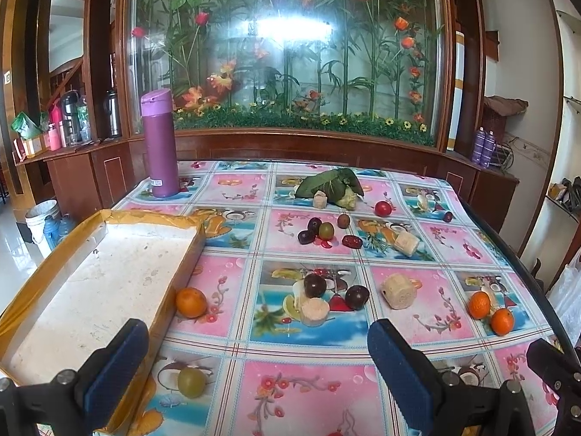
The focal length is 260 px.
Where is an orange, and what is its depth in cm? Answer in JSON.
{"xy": [191, 302], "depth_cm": 25.4}
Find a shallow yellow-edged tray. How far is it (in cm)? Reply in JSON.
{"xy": [46, 274], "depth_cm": 26.0}
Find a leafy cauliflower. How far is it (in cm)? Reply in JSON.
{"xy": [332, 187], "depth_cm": 47.3}
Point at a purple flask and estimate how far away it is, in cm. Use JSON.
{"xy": [161, 144], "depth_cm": 46.9}
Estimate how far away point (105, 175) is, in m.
1.32
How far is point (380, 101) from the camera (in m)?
1.17
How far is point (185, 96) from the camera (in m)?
1.21
